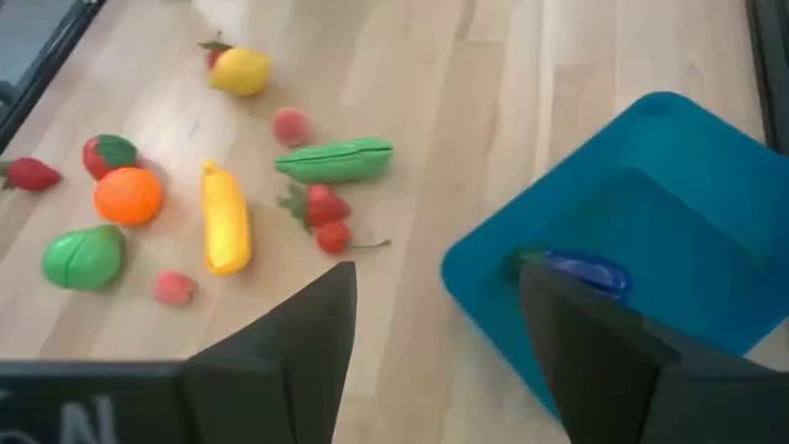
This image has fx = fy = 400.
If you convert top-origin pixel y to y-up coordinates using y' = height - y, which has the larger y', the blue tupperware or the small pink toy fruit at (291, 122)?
the small pink toy fruit
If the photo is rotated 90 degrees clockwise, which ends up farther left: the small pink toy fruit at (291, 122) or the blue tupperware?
the blue tupperware
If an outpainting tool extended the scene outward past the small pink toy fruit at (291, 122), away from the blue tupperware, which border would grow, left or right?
left
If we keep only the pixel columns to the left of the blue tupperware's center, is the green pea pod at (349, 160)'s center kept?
yes
